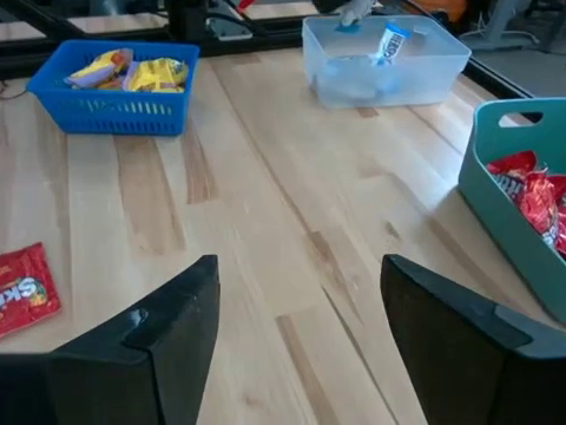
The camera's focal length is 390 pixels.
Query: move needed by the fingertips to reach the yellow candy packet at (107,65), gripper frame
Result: Estimate: 18.2 cm left, 5.7 cm up and 31.9 cm forward.
